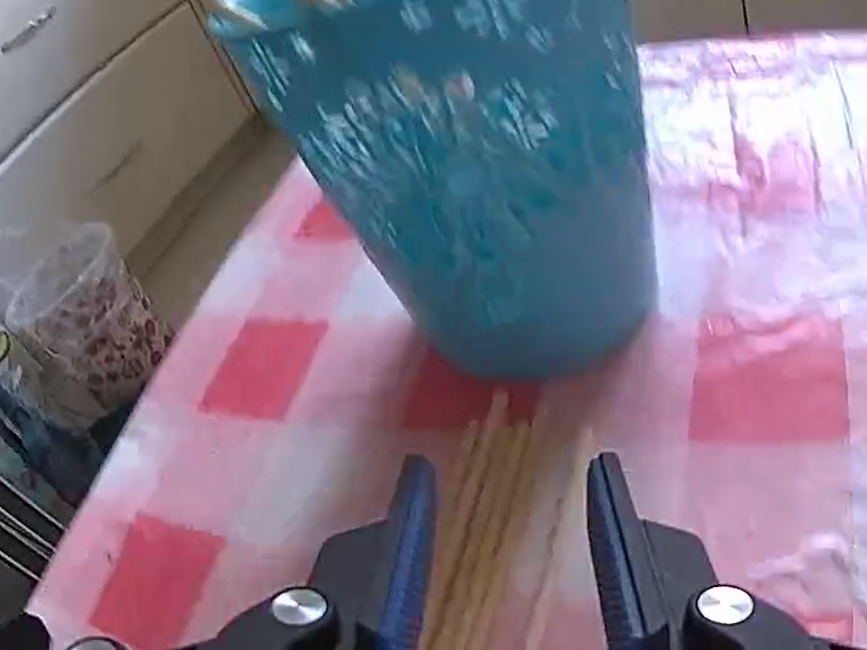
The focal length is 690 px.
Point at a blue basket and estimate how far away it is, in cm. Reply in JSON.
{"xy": [466, 111], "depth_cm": 17.0}
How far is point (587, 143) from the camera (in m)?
0.19
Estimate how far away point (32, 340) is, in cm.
81.1
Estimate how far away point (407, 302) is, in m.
0.25
